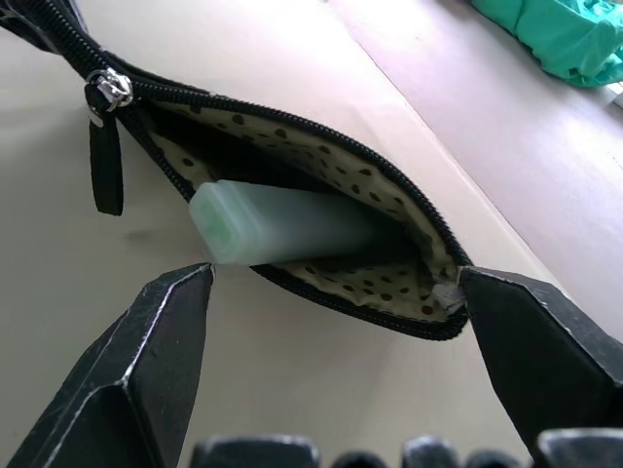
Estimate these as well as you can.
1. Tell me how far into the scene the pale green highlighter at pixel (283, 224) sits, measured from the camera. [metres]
Around 0.136 metres
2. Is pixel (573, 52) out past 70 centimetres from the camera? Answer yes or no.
No
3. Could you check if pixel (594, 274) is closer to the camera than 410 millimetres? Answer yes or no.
Yes
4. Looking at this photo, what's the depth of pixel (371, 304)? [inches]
Around 5.7 inches
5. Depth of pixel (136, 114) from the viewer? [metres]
Around 0.132 metres
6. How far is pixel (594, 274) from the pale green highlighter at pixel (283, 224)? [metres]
Around 0.232 metres
